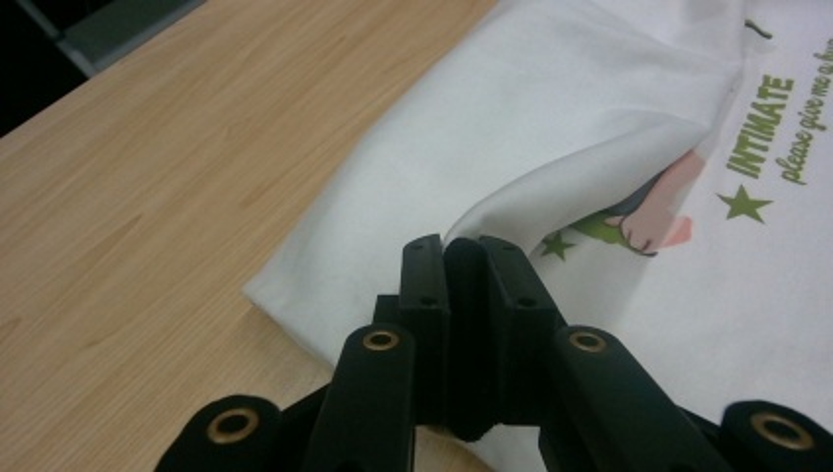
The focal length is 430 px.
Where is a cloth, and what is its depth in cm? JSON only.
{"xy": [588, 101], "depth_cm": 19.6}
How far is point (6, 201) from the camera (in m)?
0.270
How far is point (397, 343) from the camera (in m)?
0.070
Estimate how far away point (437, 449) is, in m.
0.119
